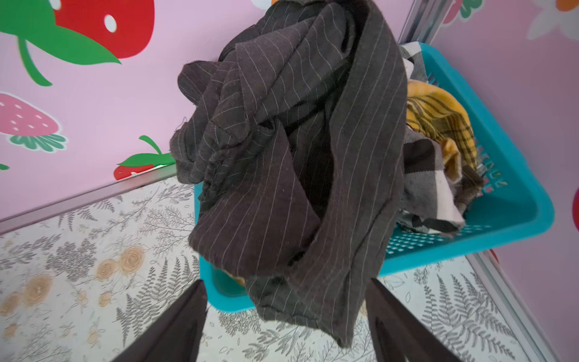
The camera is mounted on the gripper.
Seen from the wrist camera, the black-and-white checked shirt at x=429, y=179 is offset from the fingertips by 13.0 centimetres right.
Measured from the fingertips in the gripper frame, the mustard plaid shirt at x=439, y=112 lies 18.1 centimetres right, 4.3 centimetres up and 17.8 centimetres forward.
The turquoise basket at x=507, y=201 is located 27.7 centimetres from the end effector's fingertips.
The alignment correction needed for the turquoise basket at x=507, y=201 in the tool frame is 24.5 centimetres right and 3.5 centimetres down.
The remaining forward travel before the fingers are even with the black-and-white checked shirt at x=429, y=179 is 9.9 centimetres.
